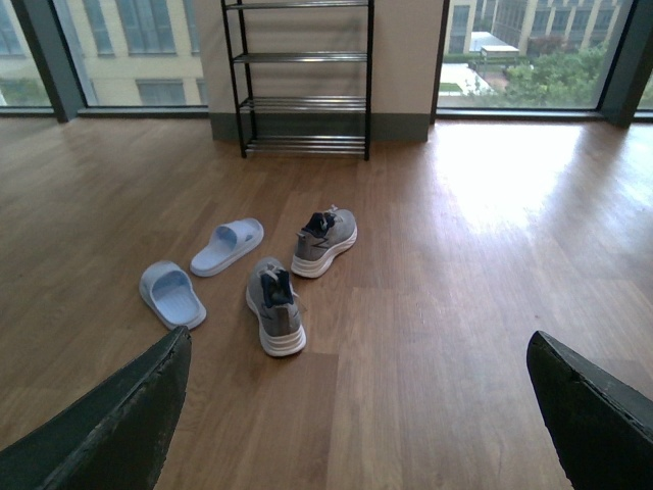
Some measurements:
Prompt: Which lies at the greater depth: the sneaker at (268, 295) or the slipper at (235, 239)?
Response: slipper

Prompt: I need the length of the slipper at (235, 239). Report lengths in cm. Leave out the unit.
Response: 21.3

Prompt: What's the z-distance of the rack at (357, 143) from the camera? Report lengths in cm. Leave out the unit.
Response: 172.9

